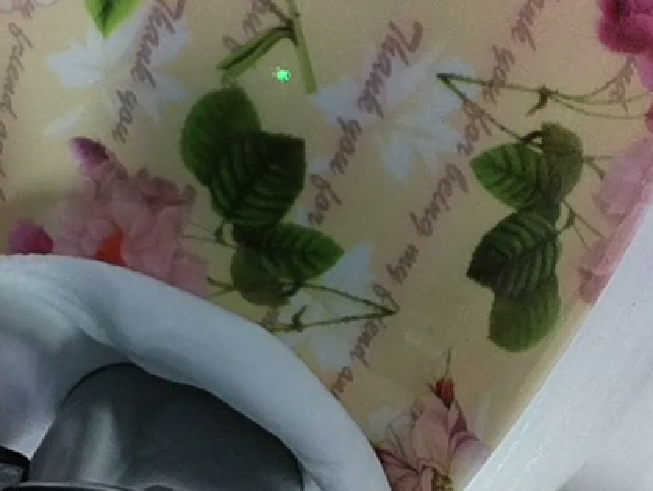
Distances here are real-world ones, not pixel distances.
direct distance the spot at pixel (469, 21)–the spot at pixel (228, 291): 6.6 centimetres
direct distance the spot at pixel (27, 307)–the spot at pixel (488, 427): 8.9 centimetres
direct distance the spot at pixel (639, 171)–the spot at pixel (610, 336): 3.4 centimetres
depth to the spot at pixel (228, 291): 10.2 centimetres
the spot at pixel (27, 307) depth from viewpoint: 8.7 centimetres
